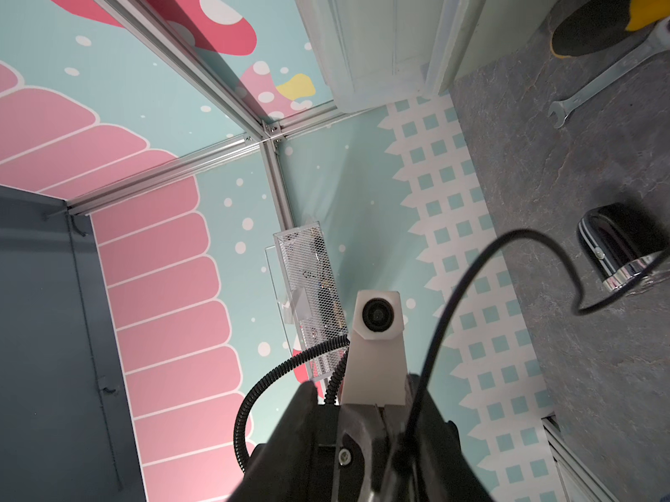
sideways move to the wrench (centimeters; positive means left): -19.1
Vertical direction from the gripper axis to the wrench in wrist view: up
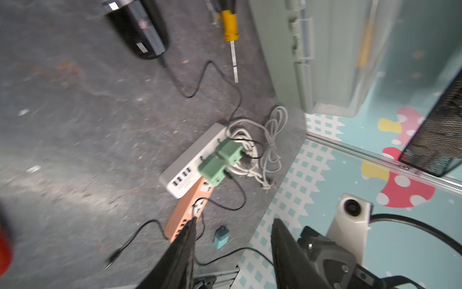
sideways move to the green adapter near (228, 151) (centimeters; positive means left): 0.8
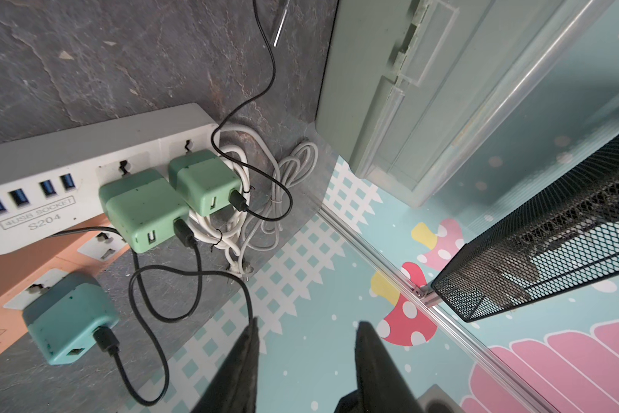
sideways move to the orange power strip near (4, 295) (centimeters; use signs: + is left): 19.8
